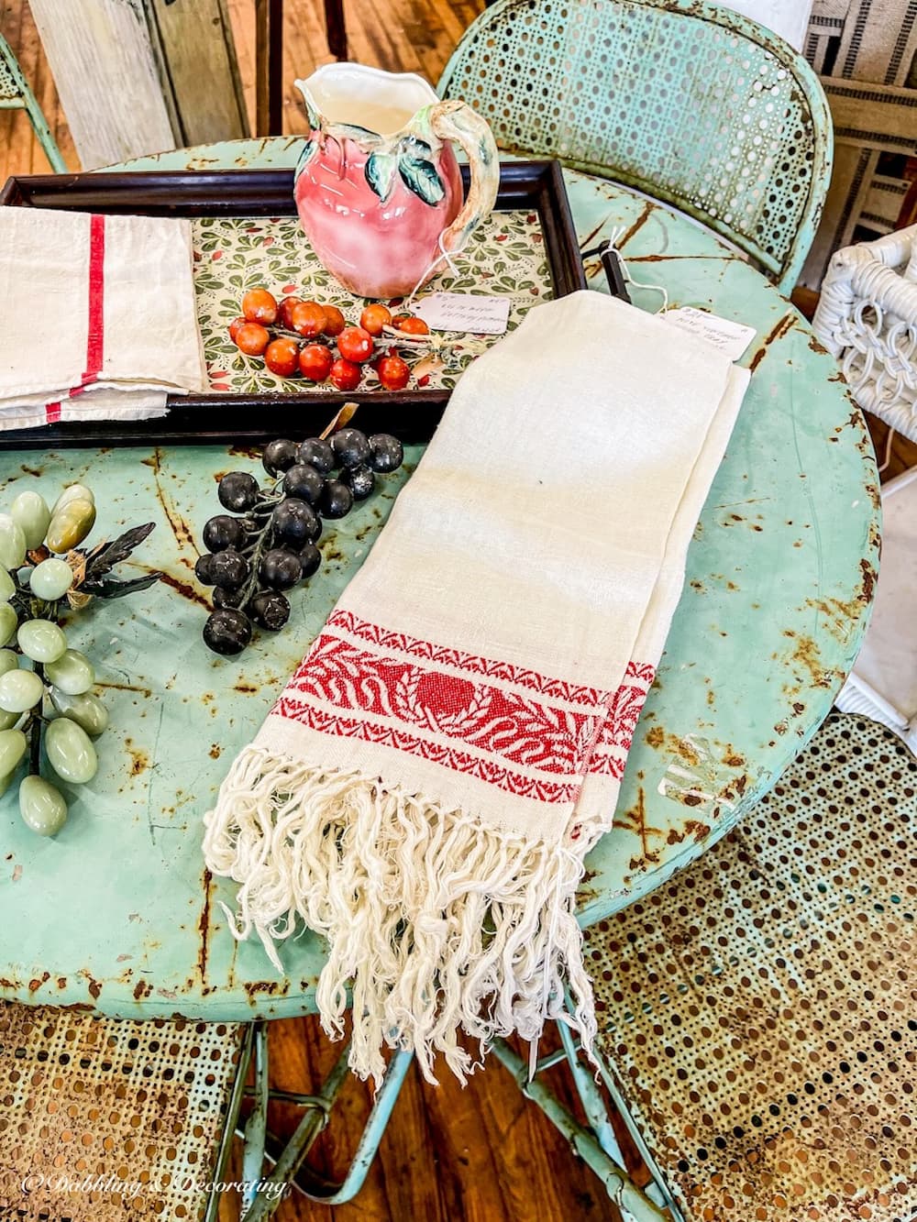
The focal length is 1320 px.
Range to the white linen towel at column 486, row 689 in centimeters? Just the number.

72.3

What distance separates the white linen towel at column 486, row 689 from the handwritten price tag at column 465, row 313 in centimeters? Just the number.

34.2

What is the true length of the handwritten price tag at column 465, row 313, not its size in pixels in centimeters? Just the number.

6.8

